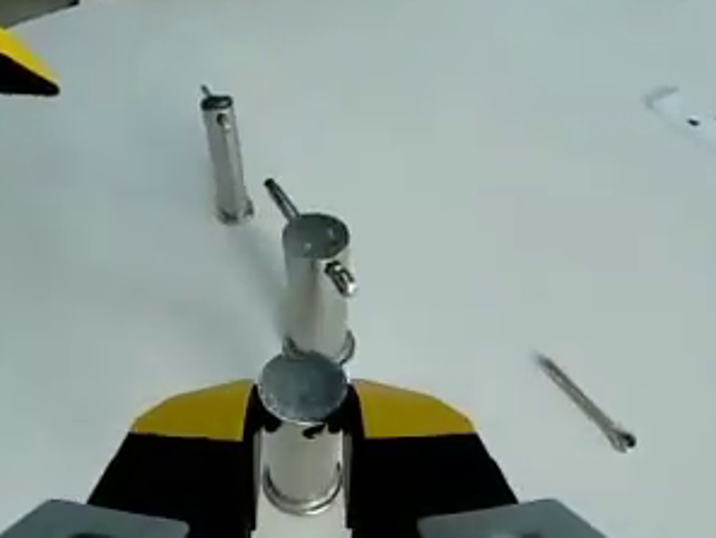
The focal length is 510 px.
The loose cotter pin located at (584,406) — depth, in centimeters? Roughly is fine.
18 centimeters.
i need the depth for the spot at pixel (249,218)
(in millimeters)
238 millimeters.
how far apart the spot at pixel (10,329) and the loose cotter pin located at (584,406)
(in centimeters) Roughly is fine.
24 centimeters.
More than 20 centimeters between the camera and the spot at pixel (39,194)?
Yes.
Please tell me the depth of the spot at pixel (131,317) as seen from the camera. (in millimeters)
197 millimeters.
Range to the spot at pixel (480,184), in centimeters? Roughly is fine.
26 centimeters.
